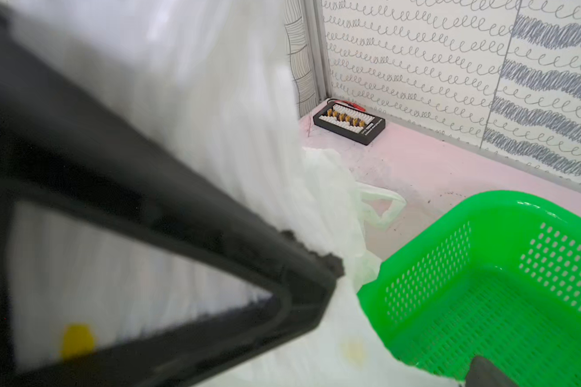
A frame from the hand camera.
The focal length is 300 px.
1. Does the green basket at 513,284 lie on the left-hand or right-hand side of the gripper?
right
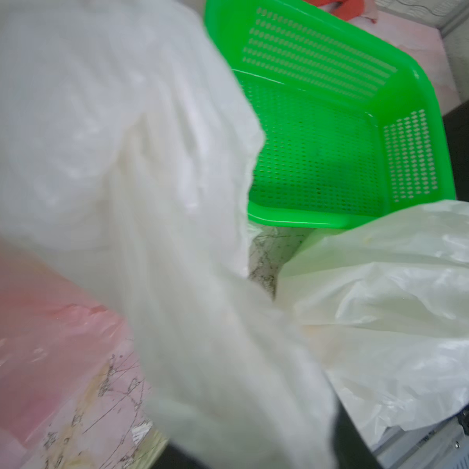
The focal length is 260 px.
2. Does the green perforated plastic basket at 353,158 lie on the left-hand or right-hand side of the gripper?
right
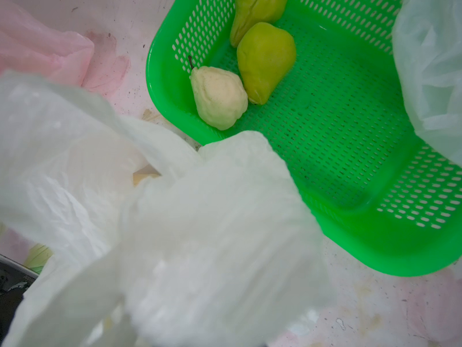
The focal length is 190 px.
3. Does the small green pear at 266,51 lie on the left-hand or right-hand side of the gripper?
right
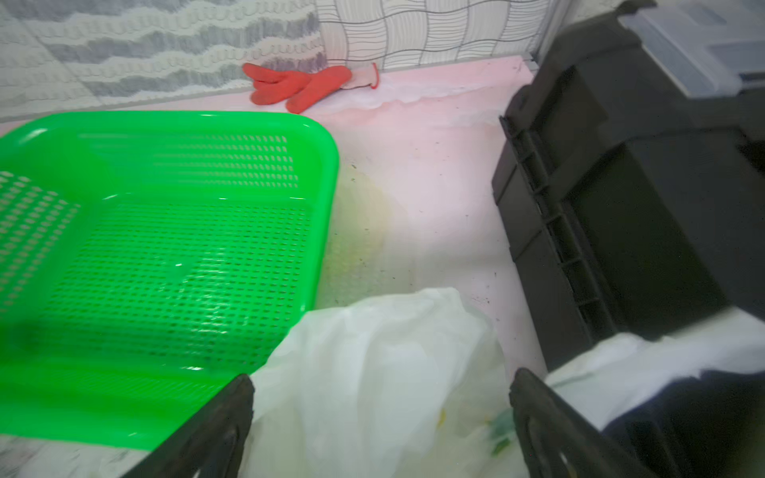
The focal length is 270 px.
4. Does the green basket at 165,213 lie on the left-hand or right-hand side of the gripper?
left
